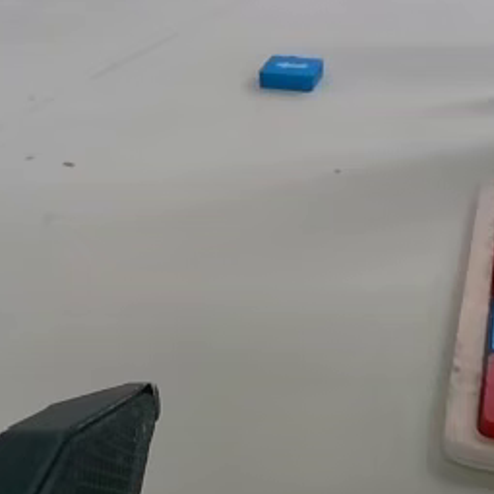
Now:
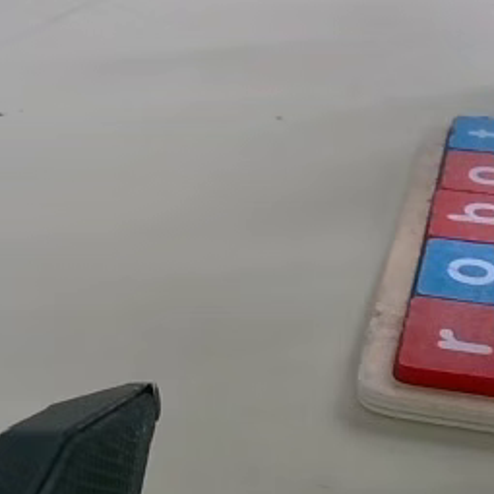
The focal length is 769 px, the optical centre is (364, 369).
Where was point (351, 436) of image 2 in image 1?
[440, 488]
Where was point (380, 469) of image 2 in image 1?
out of view
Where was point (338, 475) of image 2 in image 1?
out of view
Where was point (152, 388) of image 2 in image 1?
on the gripper
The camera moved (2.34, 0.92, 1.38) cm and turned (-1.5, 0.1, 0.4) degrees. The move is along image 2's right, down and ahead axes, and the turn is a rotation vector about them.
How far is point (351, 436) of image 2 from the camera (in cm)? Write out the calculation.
Same point in image 1: (440, 488)
Lens distortion: small
Corrected for the turn = (440, 488) rotated by (1.5, -0.1, -0.4) degrees = (439, 467)
Parallax in x = 439 - 351 = 88 px
Pixels from centre = 439 - 364 = 75 px
Depth = (focal length × move right - pixels from centre × move ahead) / parallax = (769 × 2.34 - 75 × 1.38) / 88 = (1799.46 - 103.5) / 88 = 1695.96 / 88 = 19.3 cm
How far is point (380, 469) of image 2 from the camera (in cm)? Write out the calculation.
Same point in image 1: out of view, so can't triangulate
Estimated depth ≈ 18.3 cm
